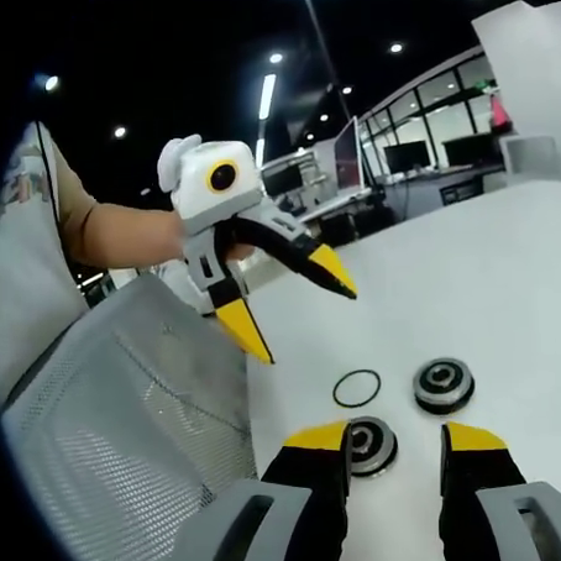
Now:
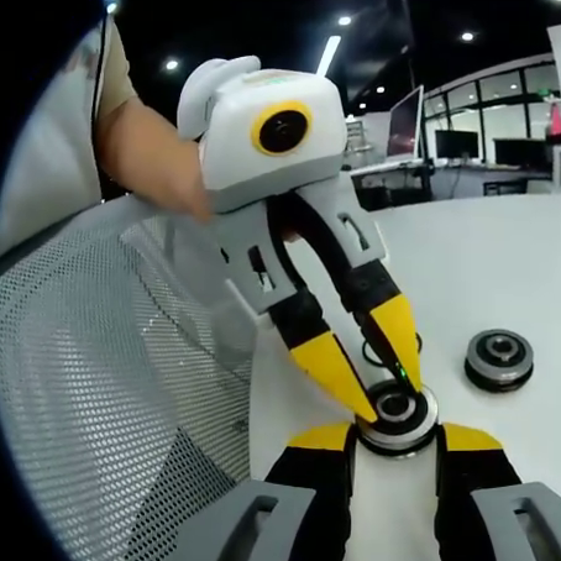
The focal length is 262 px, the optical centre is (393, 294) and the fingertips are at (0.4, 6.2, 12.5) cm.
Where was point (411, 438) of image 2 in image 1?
[375, 461]
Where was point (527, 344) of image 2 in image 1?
[464, 366]
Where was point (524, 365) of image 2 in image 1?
[464, 385]
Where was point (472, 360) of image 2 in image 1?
[418, 391]
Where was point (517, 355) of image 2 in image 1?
[455, 379]
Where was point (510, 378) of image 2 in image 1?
[455, 399]
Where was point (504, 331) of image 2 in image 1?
[444, 359]
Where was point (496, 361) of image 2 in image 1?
[438, 389]
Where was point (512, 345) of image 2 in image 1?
[449, 371]
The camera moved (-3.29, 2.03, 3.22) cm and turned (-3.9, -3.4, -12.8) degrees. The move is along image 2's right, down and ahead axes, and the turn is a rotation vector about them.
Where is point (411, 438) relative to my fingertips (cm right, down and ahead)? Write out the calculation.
Match in image 1: (375, 461)
Lens distortion: too large to triangulate
Depth by eye: about 10.7 cm
Right of the camera: about 0.8 cm
Down from the camera: about 6.6 cm
Offset = (right, down, depth) - fingertips = (0.8, 6.6, 10.7) - (0.4, 6.2, 12.5) = (0.4, 0.4, -1.8) cm
Between the fingers? yes
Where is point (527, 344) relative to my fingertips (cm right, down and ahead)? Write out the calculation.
Match in image 1: (464, 366)
Lens distortion: too large to triangulate
Depth by eye: about 14.7 cm
Right of the camera: about 8.4 cm
Down from the camera: about 3.1 cm
Offset = (right, down, depth) - fingertips = (8.4, 3.1, 14.7) - (0.4, 6.2, 12.5) = (8.0, -3.1, 2.2) cm
Between the fingers? no
